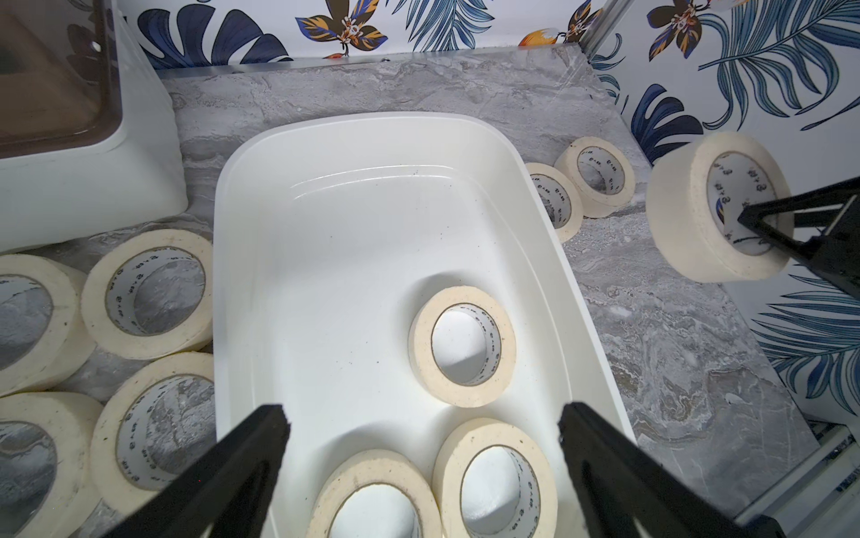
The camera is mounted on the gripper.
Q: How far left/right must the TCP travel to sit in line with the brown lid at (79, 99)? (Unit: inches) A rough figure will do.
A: Left by 9 in
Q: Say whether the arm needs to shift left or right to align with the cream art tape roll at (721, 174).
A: Right
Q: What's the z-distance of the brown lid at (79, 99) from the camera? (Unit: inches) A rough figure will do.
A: 8 in
